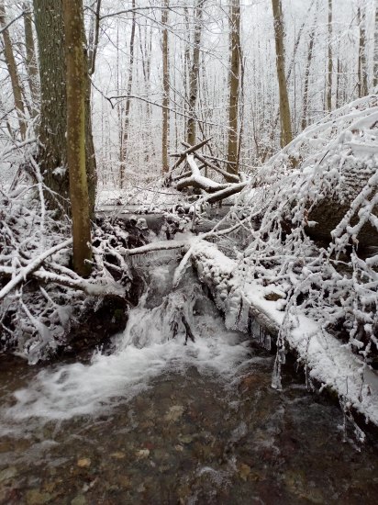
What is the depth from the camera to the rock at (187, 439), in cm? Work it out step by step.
Edges: (179, 441), (194, 438)
Physical span parallel to the image plane: about 12.1 cm
Span in the image = sqrt((194 - 179)^2 + (441 - 438)^2) = 15 px
Focal length: about 340 px
Distance = focal length * physical span / span in the image = 340 * 12.1 / 15 = 274.3 cm
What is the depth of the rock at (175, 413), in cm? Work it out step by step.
Edges: (166, 413), (183, 413)
Physical span parallel to the image plane: about 15.1 cm
Span in the image = 183 - 166 = 17 px
Distance = focal length * physical span / span in the image = 340 * 15.1 / 17 = 302.0 cm
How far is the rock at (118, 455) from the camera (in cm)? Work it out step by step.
Edges: (110, 455), (125, 455)
Physical span parallel to the image plane: about 10.8 cm
Span in the image = 125 - 110 = 15 px
Distance = focal length * physical span / span in the image = 340 * 10.8 / 15 = 244.8 cm
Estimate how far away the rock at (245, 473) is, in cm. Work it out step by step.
Edges: (244, 463), (244, 480)
Physical span parallel to the image plane: about 11.6 cm
Span in the image = 480 - 463 = 17 px
Distance = focal length * physical span / span in the image = 340 * 11.6 / 17 = 232.0 cm
